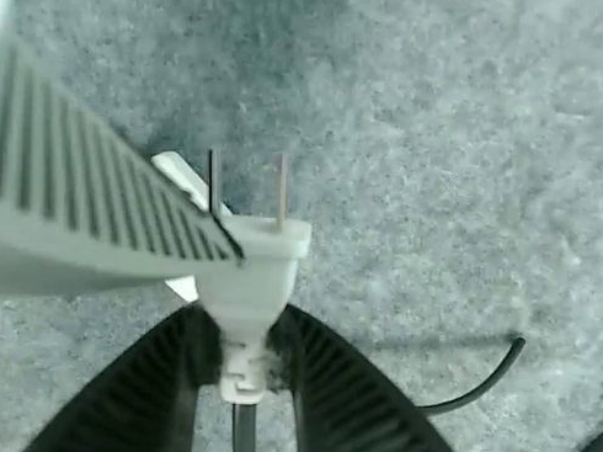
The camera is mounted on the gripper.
The distance from the camera to the white two-prong plug at pixel [249, 269] is 10.6 cm.
The depth of the point at [475, 423] is 21.8 cm.
Taking depth into account, the point at [190, 170] and the white two-prong plug at pixel [249, 269] are 9.2 cm apart.
The real-world distance between the point at [449, 249] and the point at [169, 117] is approximately 11.4 cm.
The photo places the point at [449, 249] at a depth of 21.1 cm.
